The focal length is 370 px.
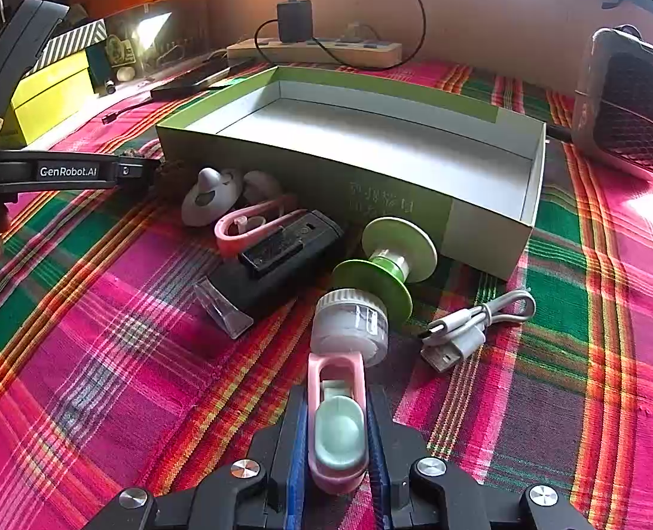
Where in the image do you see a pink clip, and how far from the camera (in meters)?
(252, 224), 0.177 meters

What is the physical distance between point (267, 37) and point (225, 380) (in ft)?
2.15

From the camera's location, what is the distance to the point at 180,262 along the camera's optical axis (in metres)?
0.18

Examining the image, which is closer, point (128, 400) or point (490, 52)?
point (128, 400)

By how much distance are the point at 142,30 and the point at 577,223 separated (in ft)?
2.15

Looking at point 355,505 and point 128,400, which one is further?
point 128,400

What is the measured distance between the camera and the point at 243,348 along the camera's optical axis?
0.14 metres

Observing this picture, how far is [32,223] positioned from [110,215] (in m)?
0.09

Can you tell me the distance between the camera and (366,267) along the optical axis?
0.13 m

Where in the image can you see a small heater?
[634,102]

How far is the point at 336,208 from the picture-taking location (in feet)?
0.63

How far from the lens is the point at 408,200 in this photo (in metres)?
0.17

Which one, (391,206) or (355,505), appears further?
(391,206)

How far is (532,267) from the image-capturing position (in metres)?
0.17

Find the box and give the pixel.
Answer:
[311, 186]

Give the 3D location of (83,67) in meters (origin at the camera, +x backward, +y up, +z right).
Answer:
(-0.417, 0.319, -0.373)

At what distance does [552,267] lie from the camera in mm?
170

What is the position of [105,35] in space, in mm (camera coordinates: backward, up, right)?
(-421, 376, -346)

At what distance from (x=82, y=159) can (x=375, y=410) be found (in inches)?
6.56

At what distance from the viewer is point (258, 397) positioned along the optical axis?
128mm

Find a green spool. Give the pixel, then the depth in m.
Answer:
[395,263], 0.142 m

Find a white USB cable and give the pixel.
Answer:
[473,329]
